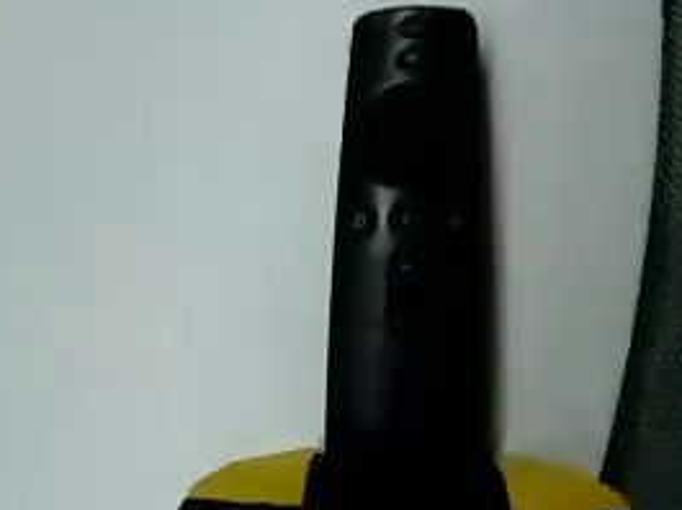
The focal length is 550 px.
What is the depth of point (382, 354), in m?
0.11
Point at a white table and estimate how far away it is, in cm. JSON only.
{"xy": [75, 39], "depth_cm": 17.5}
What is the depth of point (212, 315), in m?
0.14
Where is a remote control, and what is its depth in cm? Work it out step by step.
Position in the image: (407, 271)
Edge pixels: (332, 282), (491, 298)
Span in pixels = sqrt((491 - 332)**2 + (298 - 282)**2) = 160 px
Actual span ~ 3.5 cm
Distance from the camera = focal length * actual span / span in pixels = 550 * 3.5 / 160 = 12.0 cm
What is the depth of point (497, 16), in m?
0.17
